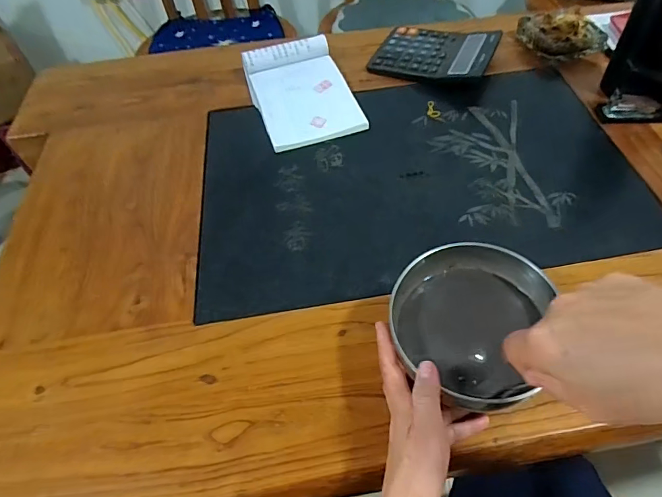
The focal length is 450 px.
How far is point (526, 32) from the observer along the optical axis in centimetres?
80.0

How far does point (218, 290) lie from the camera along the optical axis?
0.544 meters

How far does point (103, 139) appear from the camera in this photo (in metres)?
0.741

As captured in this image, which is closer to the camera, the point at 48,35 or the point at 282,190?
the point at 282,190

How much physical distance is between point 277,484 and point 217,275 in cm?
24.9

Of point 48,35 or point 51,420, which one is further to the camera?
point 48,35

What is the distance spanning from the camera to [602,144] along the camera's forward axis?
2.246 feet

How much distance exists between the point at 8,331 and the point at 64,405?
0.131 metres

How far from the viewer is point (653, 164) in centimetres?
60.2

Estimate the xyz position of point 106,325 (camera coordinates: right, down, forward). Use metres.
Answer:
(-0.258, 0.089, 0.538)

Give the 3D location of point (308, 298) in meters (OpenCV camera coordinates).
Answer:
(-0.026, 0.059, 0.538)

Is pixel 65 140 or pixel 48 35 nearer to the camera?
pixel 65 140

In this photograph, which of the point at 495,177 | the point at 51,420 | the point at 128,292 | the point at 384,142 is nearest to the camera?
the point at 51,420

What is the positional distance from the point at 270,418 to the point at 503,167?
1.500ft

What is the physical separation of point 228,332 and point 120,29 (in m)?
1.438

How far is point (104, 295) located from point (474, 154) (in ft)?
1.748

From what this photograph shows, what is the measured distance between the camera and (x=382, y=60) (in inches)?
31.34

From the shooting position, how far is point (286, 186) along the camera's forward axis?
2.127 feet

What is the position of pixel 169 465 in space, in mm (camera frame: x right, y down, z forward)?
(-149, 201, 427)

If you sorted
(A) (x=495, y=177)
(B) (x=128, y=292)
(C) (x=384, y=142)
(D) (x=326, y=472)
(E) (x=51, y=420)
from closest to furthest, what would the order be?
1. (D) (x=326, y=472)
2. (E) (x=51, y=420)
3. (B) (x=128, y=292)
4. (A) (x=495, y=177)
5. (C) (x=384, y=142)

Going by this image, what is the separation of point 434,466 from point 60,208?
1.948 feet

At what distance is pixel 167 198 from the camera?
64.3 centimetres

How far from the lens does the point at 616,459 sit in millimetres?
1018
